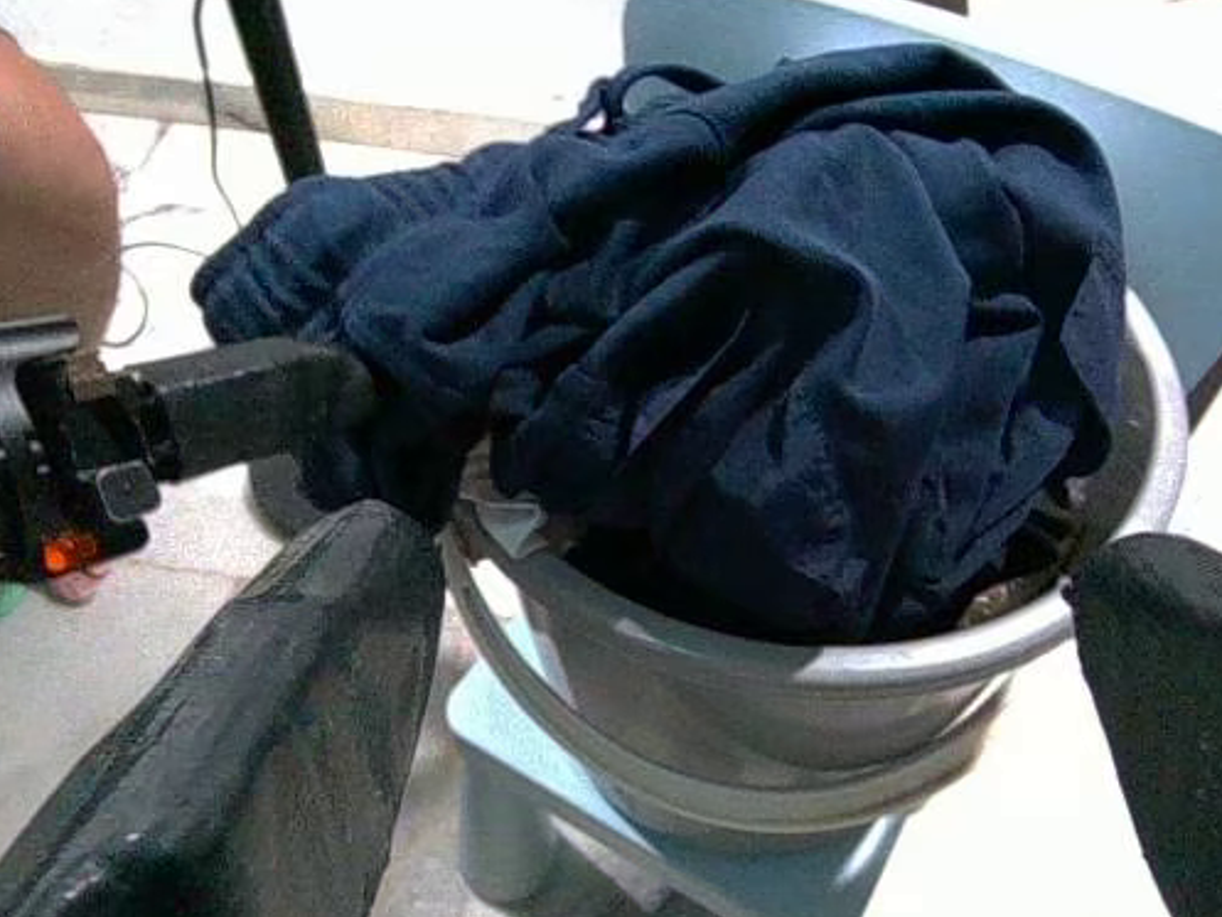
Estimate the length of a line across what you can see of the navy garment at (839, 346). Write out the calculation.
True size: about 26.1 cm
Edges: (384, 389), (1121, 320)
Size in pixels = sqrt((1121 - 384)^2 + (389 - 320)^2) = 740 px
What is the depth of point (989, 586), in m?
0.374
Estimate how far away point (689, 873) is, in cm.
62.9
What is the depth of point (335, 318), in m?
0.332
